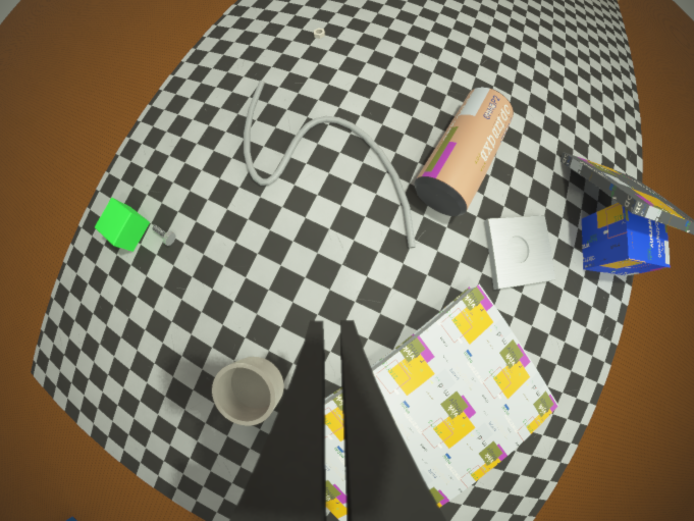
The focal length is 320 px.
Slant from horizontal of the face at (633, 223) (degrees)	0
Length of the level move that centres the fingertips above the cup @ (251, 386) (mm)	98
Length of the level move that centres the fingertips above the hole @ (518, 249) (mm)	185
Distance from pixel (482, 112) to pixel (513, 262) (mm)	144
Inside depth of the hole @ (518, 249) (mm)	3
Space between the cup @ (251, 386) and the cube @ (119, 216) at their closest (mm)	160
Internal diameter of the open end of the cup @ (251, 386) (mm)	46
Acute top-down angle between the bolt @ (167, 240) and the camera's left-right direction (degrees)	29
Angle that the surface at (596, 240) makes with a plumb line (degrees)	0
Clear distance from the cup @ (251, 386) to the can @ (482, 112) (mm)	201
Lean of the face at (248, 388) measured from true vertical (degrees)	90
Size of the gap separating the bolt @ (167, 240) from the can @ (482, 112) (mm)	234
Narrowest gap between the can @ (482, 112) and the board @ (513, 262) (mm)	28
